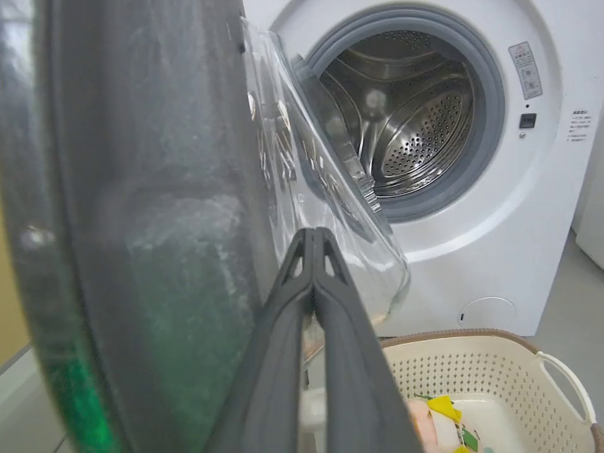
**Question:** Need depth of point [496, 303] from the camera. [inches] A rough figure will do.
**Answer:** 23in

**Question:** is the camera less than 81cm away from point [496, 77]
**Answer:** yes

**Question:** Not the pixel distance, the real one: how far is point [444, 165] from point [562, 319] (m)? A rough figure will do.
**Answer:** 0.52m

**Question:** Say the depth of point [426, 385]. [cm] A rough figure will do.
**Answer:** 55cm

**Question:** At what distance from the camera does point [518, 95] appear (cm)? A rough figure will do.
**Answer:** 42cm

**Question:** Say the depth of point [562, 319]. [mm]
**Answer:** 670mm

